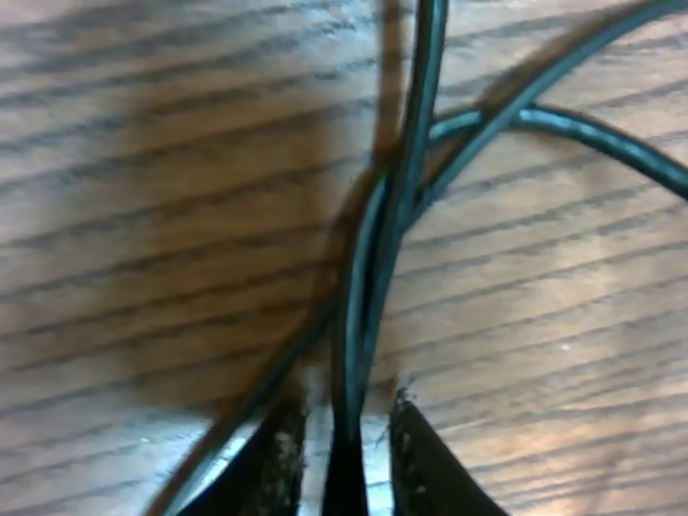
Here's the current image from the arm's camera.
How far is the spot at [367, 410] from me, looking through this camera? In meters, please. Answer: around 0.101 m
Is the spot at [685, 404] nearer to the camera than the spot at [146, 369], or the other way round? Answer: the spot at [146, 369]
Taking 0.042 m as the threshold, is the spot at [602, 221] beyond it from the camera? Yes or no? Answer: yes
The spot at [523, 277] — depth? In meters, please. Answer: around 0.099 m
